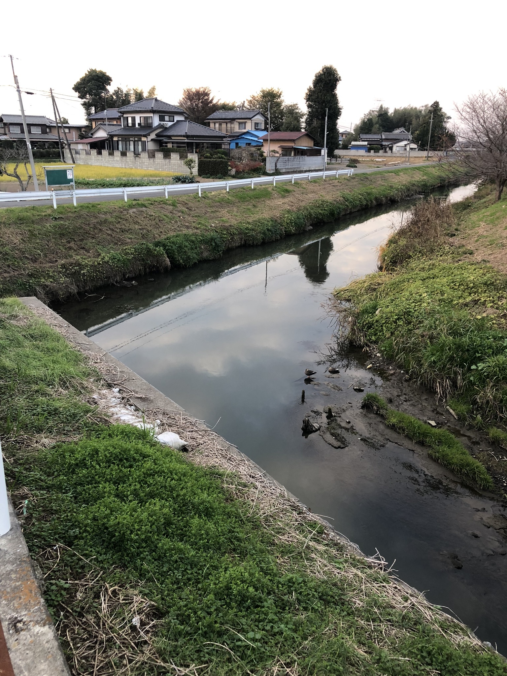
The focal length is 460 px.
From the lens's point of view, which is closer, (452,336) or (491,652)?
(491,652)

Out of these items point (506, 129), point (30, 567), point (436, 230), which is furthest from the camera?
point (506, 129)

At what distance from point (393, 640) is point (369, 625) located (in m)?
0.18

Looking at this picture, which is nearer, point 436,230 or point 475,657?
point 475,657

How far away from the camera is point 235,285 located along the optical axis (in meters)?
15.6

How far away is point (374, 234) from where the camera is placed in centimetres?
2352

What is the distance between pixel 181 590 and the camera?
317 centimetres

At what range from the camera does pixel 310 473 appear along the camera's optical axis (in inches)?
254

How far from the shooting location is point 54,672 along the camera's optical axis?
247cm

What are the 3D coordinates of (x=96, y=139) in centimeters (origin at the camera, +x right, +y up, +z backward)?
(-1817, 2307, -5341)

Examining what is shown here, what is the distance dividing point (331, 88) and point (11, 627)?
61292 mm

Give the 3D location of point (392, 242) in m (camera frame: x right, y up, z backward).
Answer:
(5.20, 3.58, -17.20)

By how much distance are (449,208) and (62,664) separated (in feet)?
70.0

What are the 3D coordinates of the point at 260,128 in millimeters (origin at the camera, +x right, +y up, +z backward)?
(956, 28227, -62062)

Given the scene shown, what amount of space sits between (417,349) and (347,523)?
4.41 metres

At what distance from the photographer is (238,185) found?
26.4 metres

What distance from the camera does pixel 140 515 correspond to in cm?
362

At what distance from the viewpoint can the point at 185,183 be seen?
102 feet

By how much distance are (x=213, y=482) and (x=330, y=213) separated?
2389cm

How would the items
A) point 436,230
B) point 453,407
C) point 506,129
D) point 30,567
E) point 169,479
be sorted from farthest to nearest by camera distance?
point 506,129 → point 436,230 → point 453,407 → point 169,479 → point 30,567

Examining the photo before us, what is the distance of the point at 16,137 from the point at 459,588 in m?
66.5

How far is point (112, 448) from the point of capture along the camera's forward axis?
14.5ft

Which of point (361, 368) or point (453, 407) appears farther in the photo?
point (361, 368)
